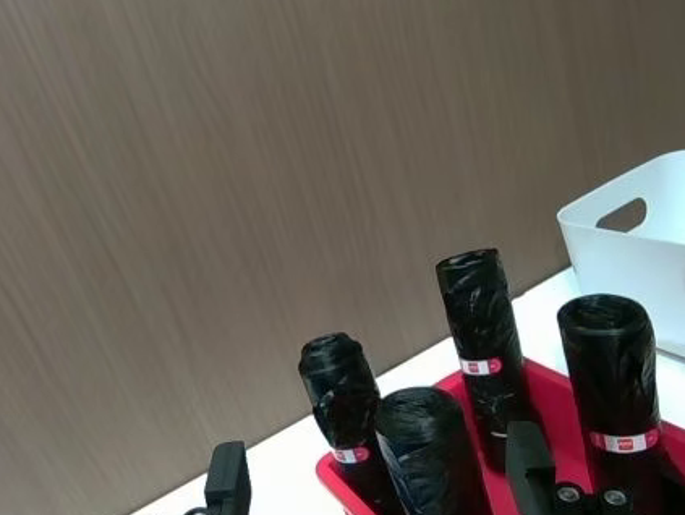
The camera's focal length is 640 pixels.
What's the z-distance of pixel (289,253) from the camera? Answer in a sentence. It's 58.6 centimetres away.
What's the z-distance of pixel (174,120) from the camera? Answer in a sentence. It's 51.8 centimetres away.
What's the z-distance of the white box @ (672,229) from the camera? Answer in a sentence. It's 66.8 centimetres away.
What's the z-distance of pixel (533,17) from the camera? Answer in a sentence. It's 65.0 centimetres away.
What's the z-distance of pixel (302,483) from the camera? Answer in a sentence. It's 54.3 centimetres away.
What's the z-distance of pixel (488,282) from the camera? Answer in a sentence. It's 43.0 centimetres away.
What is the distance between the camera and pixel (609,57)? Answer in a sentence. Pixel (609,57) sits about 70.8 centimetres away.
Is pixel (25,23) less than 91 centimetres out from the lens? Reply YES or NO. YES
